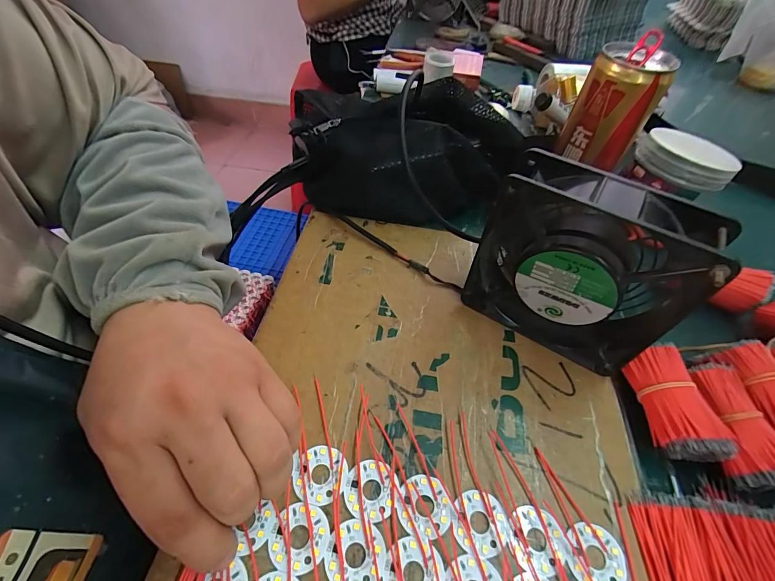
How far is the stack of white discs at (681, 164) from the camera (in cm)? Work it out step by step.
Edges: (637, 140), (732, 180)
True size ≈ 10.1 cm
Apparent size = sqrt((732 - 637)^2 + (180 - 140)^2) = 103 px
Focal length ≈ 350 px
Depth = focal length * true size / apparent size = 350 * 10.1 / 103 = 34.3 cm
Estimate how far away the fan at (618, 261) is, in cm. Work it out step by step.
Edges: (502, 183), (737, 275)
True size ≈ 16.9 cm
Apparent size = sqrt((737 - 502)^2 + (275 - 183)^2) = 252 px
Depth = focal length * true size / apparent size = 350 * 16.9 / 252 = 23.5 cm
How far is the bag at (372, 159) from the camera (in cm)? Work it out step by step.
Edges: (293, 157), (524, 138)
True size ≈ 23.5 cm
Apparent size = sqrt((524 - 293)^2 + (157 - 138)^2) = 232 px
Depth = focal length * true size / apparent size = 350 * 23.5 / 232 = 35.5 cm
